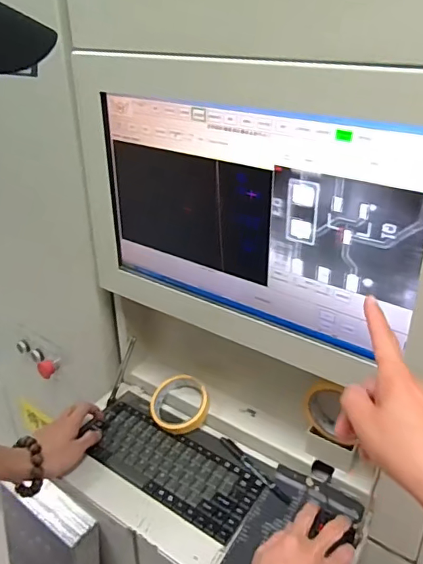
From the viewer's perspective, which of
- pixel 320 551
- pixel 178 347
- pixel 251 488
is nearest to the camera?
pixel 320 551

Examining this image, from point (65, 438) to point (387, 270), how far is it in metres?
0.492

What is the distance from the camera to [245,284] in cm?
60.8

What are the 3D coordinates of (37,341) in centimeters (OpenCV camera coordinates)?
(-35.3, 11.8, 100.4)

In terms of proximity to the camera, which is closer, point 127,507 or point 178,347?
point 127,507

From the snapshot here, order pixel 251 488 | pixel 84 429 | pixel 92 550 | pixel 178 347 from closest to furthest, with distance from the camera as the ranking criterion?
pixel 251 488, pixel 84 429, pixel 178 347, pixel 92 550

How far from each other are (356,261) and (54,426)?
484mm

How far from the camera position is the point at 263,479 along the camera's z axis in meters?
0.698

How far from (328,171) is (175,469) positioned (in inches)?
18.54

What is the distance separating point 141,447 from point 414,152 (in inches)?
21.90

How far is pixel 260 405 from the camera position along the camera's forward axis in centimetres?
77.3

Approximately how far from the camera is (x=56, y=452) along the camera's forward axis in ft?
2.232

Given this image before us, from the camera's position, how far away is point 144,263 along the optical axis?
698 millimetres

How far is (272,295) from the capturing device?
0.589m

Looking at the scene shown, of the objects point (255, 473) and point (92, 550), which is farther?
point (92, 550)

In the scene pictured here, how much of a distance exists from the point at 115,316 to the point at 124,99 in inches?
14.19

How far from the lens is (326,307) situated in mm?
553

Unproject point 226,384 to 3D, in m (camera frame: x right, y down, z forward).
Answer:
(0.023, 0.162, 0.803)

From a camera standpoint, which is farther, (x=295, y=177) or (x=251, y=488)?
(x=251, y=488)

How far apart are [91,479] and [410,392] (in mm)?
499

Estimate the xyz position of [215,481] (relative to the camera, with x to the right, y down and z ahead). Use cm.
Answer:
(0.6, 27.3, 70.1)

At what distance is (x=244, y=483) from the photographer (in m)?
0.697

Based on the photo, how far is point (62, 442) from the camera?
697 millimetres
